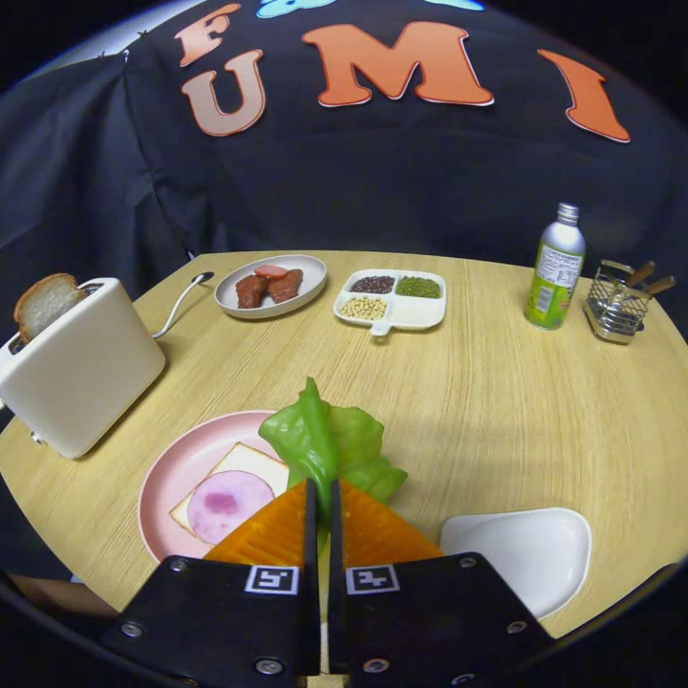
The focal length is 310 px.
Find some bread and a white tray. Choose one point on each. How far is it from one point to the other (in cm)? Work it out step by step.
Bread: at (246, 460), depth: about 24.0 cm
White tray: at (412, 311), depth: about 41.8 cm
Difference across the image: about 25.0 cm
Depth difference = 41.8 - 24.0 = 17.8 cm
Distance = sqrt(difference across the image^2 + depth difference^2) = sqrt(25.0^2 + 17.8^2) = 30.7 cm
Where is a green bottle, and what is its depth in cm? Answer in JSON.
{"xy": [560, 249], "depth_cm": 27.5}
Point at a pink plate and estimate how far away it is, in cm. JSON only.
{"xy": [199, 447], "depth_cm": 29.0}
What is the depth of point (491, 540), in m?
0.18
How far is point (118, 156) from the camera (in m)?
0.68
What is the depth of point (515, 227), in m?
0.50
